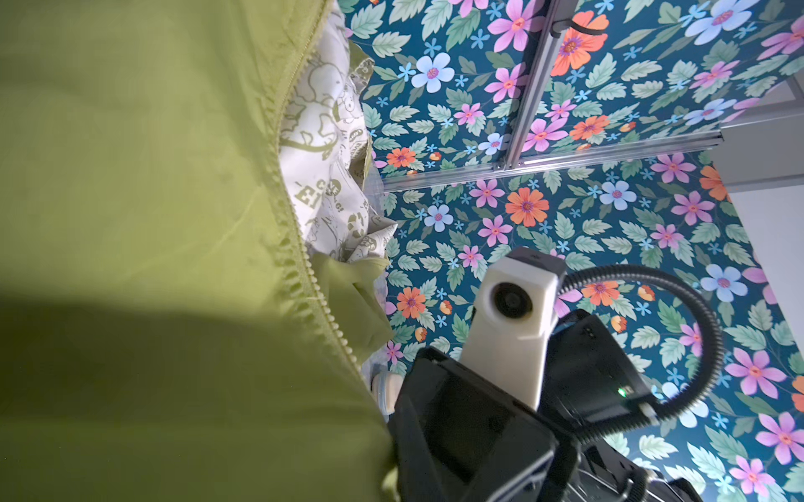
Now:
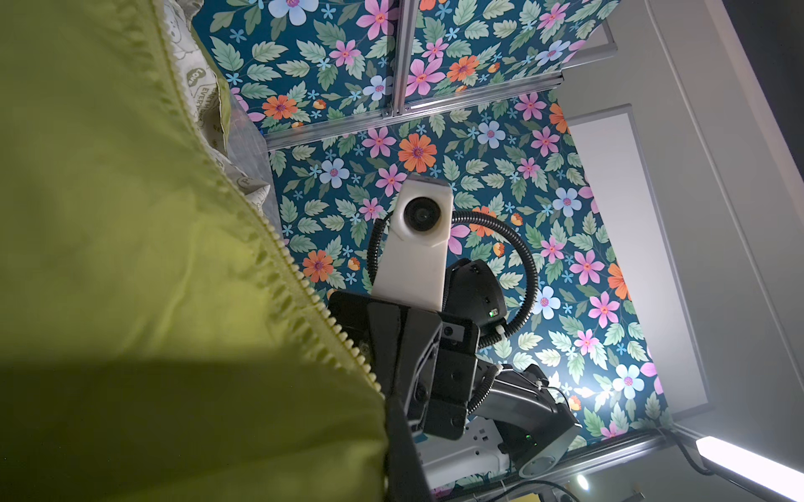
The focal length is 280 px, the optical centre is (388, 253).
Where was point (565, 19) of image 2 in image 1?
[731, 77]
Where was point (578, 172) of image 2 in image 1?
[743, 248]
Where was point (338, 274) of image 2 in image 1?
[429, 315]
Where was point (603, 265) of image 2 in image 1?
[784, 375]
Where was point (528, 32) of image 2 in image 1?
[677, 91]
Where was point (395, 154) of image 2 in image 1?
[501, 206]
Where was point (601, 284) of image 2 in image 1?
[780, 400]
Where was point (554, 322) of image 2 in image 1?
[697, 434]
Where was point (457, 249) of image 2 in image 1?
[564, 312]
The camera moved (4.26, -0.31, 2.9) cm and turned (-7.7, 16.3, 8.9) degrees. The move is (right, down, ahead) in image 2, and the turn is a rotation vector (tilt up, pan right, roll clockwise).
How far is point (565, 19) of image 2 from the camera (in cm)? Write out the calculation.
Same point in image 1: (731, 77)
Lens distortion: small, but non-square pixels can throw off triangulation
Depth by eye ≈ 66.0 cm
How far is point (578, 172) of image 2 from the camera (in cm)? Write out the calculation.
Same point in image 1: (743, 248)
Lens distortion: small
Without the rotation = (743, 248) rotated by (7.7, -16.3, -8.9) degrees = (586, 178)
Disparity in x = 586 - 578 = 8 px, too small to triangulate
Depth by eye ≈ 85.6 cm
